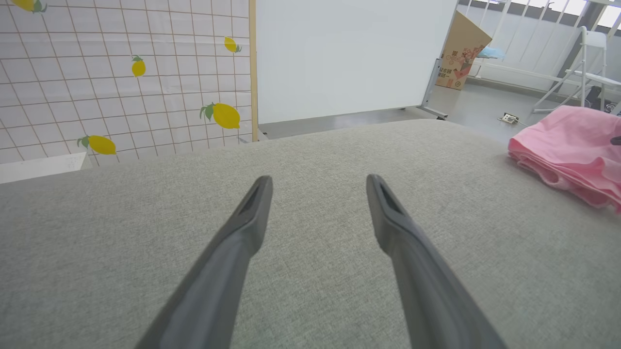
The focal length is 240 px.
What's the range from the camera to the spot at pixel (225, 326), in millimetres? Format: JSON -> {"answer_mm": 62}
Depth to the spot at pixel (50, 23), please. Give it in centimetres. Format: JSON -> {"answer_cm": 45.2}
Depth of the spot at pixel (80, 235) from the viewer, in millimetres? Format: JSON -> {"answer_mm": 151}
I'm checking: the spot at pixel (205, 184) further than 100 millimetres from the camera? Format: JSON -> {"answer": true}
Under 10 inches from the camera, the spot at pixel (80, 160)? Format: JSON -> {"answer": false}
